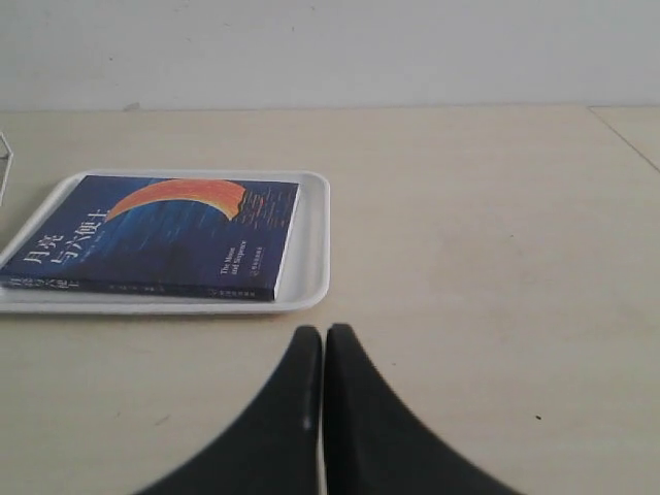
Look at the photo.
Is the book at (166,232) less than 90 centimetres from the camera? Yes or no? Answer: yes
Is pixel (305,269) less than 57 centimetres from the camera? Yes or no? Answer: yes
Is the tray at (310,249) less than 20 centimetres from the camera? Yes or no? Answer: no
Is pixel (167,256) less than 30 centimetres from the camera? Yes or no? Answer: no
